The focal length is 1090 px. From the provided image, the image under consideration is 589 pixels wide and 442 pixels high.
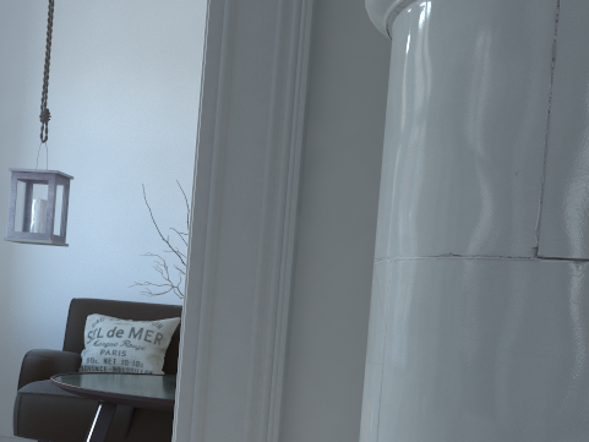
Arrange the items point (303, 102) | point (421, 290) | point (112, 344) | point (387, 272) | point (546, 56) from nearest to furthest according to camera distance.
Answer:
point (546, 56) → point (421, 290) → point (387, 272) → point (303, 102) → point (112, 344)

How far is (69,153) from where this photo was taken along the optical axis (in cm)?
611

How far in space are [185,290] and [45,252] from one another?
4.44 meters

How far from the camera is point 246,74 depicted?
1.79m

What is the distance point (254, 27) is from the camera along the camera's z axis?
1.80 meters

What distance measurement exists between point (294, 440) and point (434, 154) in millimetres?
682

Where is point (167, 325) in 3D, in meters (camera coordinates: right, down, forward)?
(-0.65, 0.53, 5.55)

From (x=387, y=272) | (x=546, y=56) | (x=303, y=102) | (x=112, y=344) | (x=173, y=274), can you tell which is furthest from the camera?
(x=173, y=274)

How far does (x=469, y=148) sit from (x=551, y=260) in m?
0.16

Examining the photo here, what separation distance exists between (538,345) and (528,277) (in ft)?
0.24

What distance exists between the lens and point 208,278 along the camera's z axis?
177 centimetres

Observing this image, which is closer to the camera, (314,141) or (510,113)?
(510,113)

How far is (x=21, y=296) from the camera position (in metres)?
6.09

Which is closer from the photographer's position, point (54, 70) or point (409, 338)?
point (409, 338)

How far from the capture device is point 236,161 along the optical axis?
70.2 inches

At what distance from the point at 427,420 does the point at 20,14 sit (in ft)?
18.0

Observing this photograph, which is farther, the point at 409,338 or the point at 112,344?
the point at 112,344

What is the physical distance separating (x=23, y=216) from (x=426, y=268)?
367 centimetres

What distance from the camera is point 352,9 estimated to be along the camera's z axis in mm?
1829

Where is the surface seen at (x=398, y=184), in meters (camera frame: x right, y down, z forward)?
(0.13, -0.04, 1.35)

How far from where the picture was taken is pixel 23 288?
240 inches

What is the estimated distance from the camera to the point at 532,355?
1.15 m

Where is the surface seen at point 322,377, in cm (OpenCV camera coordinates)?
(5, 26, 178)
